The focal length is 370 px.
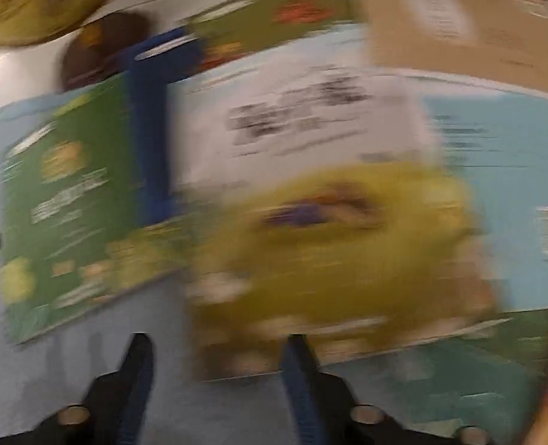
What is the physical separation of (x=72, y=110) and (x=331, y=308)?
0.32 m

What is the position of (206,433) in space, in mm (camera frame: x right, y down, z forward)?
(-34, 118, 181)

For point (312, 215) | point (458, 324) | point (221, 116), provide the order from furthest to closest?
point (221, 116) > point (312, 215) > point (458, 324)

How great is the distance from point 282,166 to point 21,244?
9.43 inches

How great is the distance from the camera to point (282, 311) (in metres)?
0.19

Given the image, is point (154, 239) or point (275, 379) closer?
point (275, 379)

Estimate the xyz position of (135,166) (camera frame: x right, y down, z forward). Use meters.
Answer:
(-0.106, -0.045, 0.270)

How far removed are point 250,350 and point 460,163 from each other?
0.16 metres

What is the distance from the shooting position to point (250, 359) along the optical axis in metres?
0.19

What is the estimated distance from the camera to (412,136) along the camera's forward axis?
216 millimetres

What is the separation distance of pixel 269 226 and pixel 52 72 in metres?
0.43

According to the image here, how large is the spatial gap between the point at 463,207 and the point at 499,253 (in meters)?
0.03

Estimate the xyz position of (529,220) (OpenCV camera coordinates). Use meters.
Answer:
(0.150, -0.004, 0.177)

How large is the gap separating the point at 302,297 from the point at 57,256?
19.7cm

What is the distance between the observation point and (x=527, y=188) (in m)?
0.18

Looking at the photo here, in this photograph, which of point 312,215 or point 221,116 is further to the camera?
point 221,116

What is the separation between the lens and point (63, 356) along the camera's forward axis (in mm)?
219

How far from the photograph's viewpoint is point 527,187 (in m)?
0.18

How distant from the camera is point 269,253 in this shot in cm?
20.9

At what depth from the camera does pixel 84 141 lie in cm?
30.4

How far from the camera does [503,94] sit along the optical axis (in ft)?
0.70

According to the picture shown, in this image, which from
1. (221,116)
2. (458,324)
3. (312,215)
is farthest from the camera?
(221,116)

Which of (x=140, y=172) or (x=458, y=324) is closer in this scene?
(x=458, y=324)
